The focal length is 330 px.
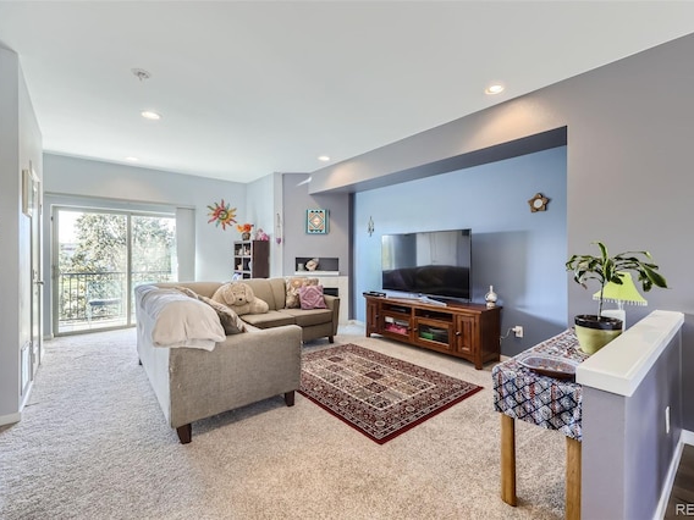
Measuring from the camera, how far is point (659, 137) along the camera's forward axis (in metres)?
1.99

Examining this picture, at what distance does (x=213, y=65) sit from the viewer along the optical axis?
238 centimetres

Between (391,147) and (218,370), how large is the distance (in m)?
3.04

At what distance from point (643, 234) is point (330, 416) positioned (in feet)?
8.04

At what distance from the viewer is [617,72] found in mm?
2146

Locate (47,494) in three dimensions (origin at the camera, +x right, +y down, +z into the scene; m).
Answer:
(-1.44, 1.13, 1.66)

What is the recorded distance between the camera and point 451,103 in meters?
2.82

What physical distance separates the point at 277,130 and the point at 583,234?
3.05m

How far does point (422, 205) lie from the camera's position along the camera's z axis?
172 inches

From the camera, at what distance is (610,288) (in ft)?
4.77

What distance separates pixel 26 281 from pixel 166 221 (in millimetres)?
3093

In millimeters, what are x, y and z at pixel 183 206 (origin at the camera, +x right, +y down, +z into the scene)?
(-2776, -913, 5783)

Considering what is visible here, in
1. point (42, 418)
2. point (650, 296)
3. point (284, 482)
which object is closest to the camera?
point (284, 482)

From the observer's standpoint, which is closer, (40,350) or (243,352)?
(243,352)

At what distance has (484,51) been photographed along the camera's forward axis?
2096mm

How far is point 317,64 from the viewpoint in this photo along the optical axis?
2323 millimetres

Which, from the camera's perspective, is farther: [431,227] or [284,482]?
[431,227]

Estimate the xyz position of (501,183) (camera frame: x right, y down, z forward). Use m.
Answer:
(1.69, -0.83, 3.47)

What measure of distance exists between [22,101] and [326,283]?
148 inches

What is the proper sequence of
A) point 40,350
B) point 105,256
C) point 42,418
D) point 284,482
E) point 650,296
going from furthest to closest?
1. point 105,256
2. point 40,350
3. point 42,418
4. point 650,296
5. point 284,482

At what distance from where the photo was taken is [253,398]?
7.74ft

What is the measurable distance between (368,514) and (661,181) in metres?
2.57

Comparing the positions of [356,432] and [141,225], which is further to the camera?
[141,225]
